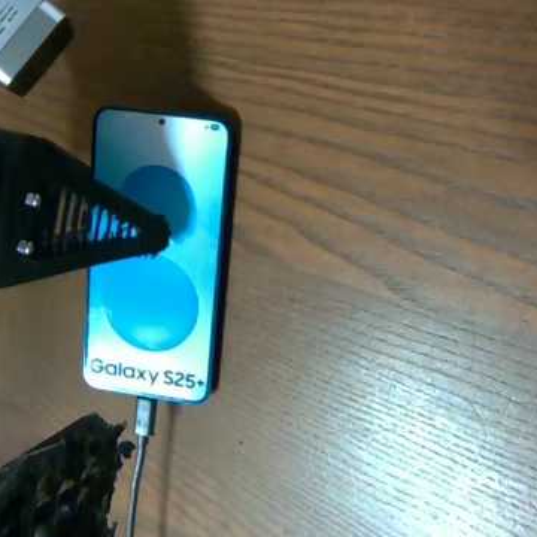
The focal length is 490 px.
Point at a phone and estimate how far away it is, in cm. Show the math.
Position in the image: (164, 154)
Endpoints: (152, 397), (166, 114)
Apparent span = √((166 - 152)² + (397 - 114)²) = 283 px
Actual span ≈ 15.6 cm
Depth = focal length · actual span / apparent span = 490 · 15.6 / 283 = 27.0 cm
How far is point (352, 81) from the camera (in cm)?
21.8
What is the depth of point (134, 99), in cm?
28.7
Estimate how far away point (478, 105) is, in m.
0.19
